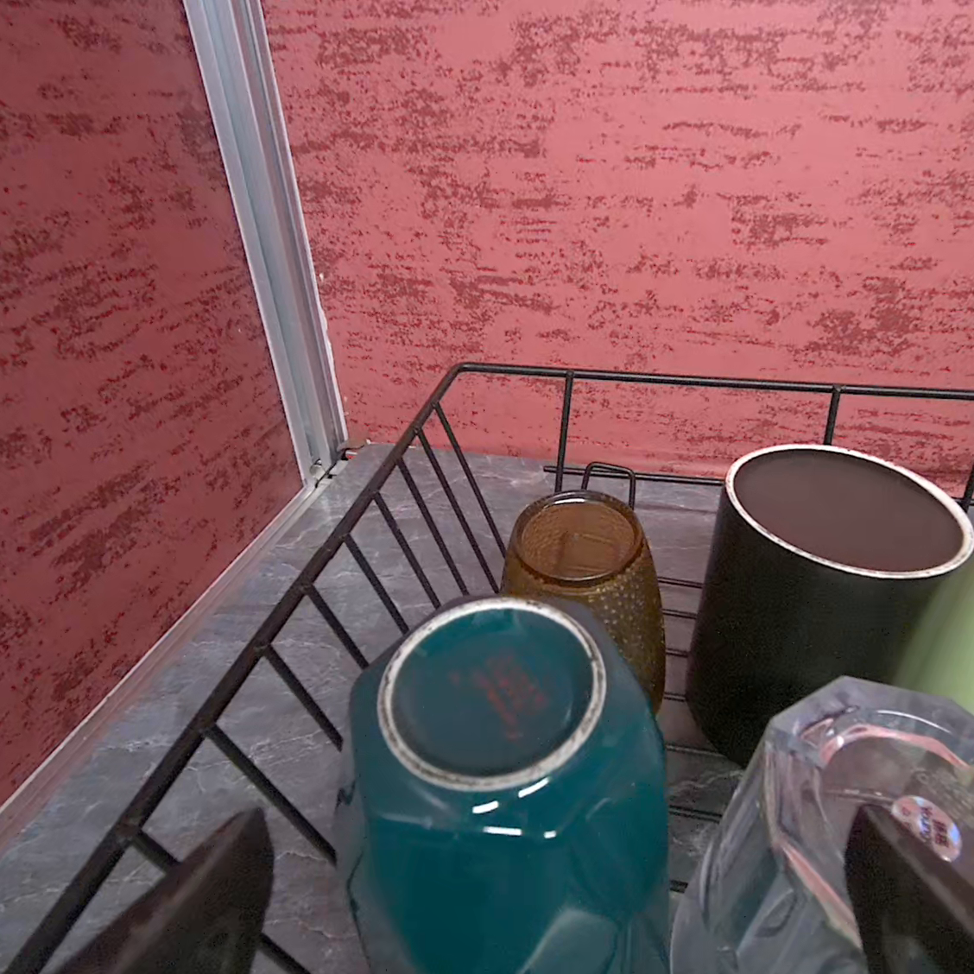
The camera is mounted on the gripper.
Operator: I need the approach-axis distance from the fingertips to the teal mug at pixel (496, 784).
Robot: 0.8 cm in the pointing direction.
